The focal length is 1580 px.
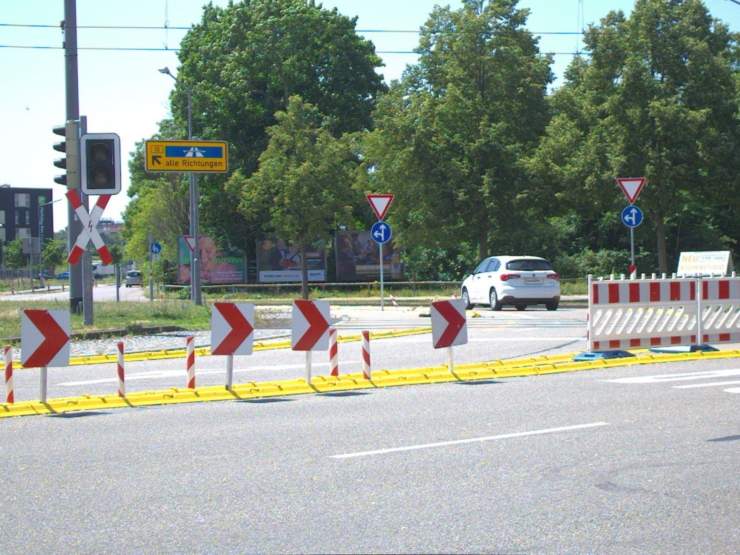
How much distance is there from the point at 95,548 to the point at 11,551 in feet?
1.33

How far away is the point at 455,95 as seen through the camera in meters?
64.3

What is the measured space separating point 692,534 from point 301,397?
25.2ft

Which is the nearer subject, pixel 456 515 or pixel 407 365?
pixel 456 515

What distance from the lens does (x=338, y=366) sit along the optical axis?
18954 millimetres

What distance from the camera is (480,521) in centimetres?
855

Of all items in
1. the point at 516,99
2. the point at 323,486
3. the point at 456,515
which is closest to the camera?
the point at 456,515

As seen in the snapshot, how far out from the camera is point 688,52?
180ft

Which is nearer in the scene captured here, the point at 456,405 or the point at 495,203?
the point at 456,405

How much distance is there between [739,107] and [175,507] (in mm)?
52194

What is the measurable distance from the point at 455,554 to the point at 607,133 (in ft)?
161

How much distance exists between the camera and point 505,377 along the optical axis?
57.0ft

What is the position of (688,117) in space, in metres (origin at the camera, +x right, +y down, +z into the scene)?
(10.87, -5.42, 53.94)

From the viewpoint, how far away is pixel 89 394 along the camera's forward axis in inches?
614

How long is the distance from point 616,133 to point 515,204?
16.5 ft

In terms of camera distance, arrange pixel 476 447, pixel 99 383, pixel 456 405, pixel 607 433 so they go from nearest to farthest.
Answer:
pixel 476 447 → pixel 607 433 → pixel 456 405 → pixel 99 383

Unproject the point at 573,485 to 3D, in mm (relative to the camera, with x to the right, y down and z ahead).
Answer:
(1271, 1291, 9882)

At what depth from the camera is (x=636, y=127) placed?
56.9 metres

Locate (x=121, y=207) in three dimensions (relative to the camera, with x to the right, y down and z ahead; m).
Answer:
(-4.02, -1.12, 25.69)

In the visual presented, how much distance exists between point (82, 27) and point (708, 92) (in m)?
27.7

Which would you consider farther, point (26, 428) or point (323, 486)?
point (26, 428)

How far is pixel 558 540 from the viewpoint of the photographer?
26.6ft

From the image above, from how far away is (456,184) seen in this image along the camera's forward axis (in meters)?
59.7
